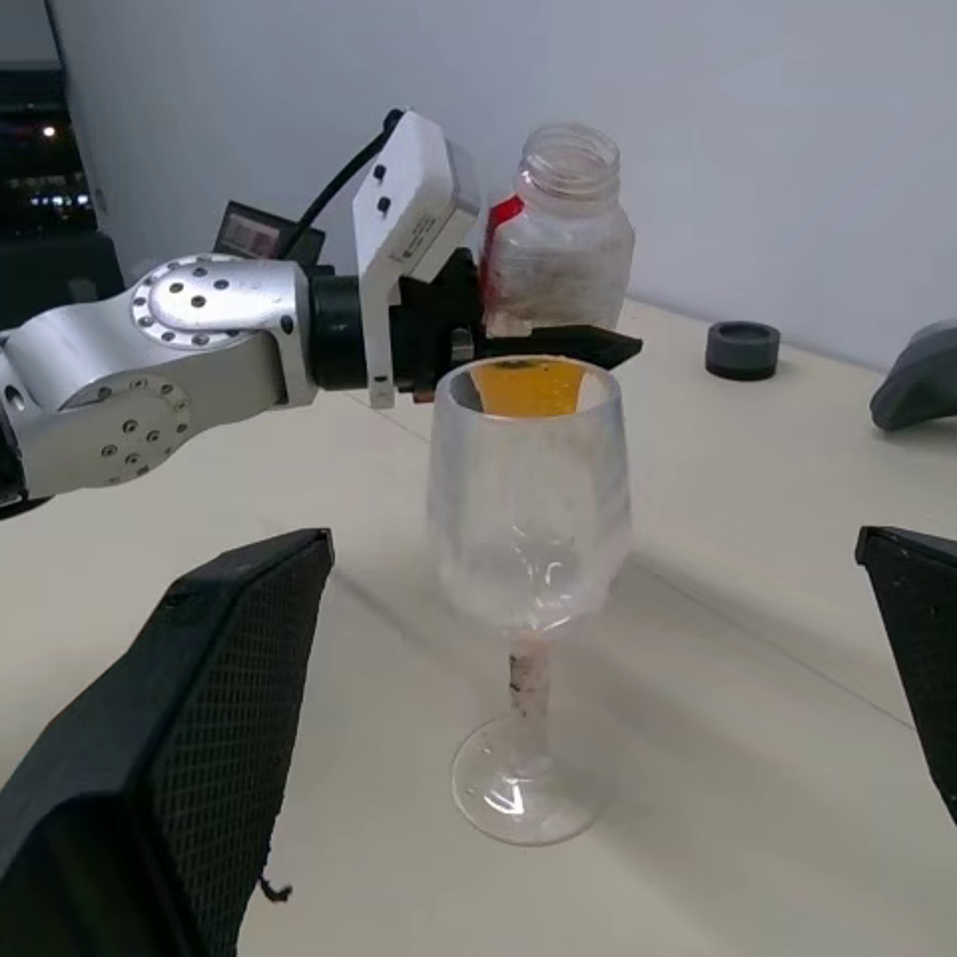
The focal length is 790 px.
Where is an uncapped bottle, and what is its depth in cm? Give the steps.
Position in the image: (565, 238)
Edges: (558, 124), (558, 325)
Size in pixels = 325 - 124 = 201 px
Physical size ≈ 7.5 cm
Depth = focal length × physical size / size in pixels = 790 × 7.5 / 201 = 29.5 cm
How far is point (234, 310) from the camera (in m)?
0.293
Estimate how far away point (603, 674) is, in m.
0.364
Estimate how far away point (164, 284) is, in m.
0.295
